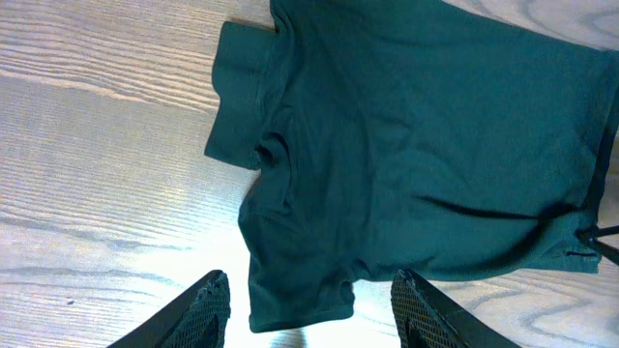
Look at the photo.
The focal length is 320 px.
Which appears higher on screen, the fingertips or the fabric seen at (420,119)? The fabric seen at (420,119).
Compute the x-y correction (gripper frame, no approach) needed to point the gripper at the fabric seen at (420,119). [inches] Right 6.2 inches, down 2.3 inches.
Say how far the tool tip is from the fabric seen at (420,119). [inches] Roughly 16.2 inches.
